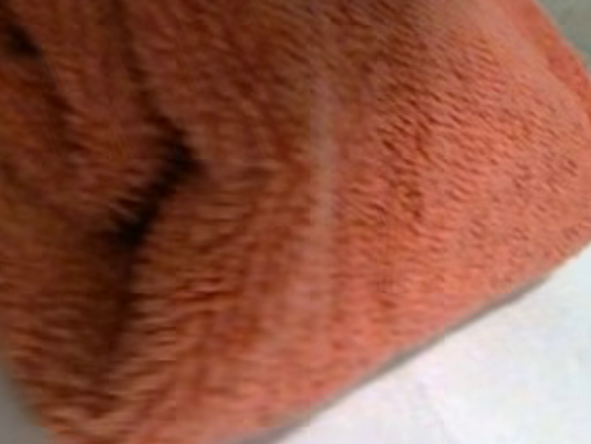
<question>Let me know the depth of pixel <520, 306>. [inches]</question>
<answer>9.6 in.</answer>
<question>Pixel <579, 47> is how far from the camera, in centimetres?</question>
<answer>69.0 cm.</answer>
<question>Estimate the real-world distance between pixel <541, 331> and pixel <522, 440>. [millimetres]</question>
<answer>49 mm.</answer>
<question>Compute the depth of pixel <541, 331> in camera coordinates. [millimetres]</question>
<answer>244 mm.</answer>
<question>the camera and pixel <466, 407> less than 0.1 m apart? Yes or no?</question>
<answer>No.</answer>
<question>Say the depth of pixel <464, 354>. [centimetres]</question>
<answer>21.0 cm.</answer>
